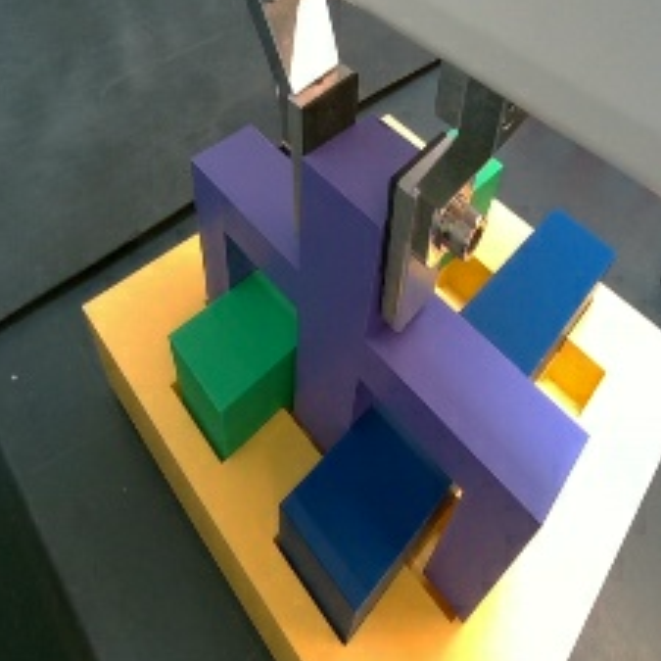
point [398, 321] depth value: 13.5 centimetres
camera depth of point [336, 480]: 16.2 centimetres
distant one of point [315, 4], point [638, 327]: point [638, 327]
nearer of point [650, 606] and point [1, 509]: point [1, 509]
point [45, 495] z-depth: 23.1 centimetres
